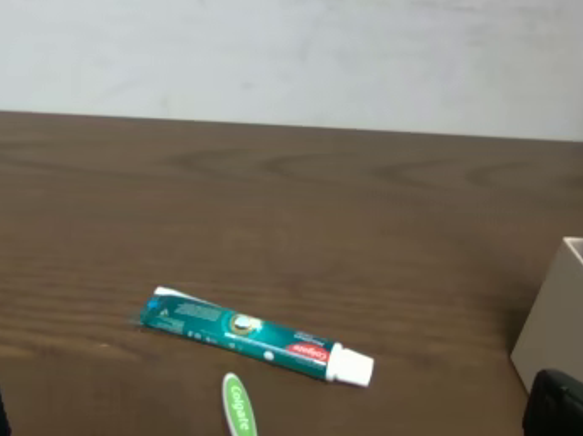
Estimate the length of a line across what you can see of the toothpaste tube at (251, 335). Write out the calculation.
Actual size ≈ 14.0 cm
Edges: (147, 304), (371, 372)
Size in the image = √((371 - 147)² + (372 - 304)²) = 234 px
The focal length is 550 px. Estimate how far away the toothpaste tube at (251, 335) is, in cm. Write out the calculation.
Distance = focal length × actual size / size in the image = 550 × 14.0 / 234 = 32.9 cm
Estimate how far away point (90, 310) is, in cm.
34.8
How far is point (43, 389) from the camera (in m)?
0.293
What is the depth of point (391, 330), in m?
0.353
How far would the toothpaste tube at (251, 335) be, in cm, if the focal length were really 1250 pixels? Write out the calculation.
Distance = focal length × actual size / size in the image = 1250 × 14.0 / 234 = 74.8 cm
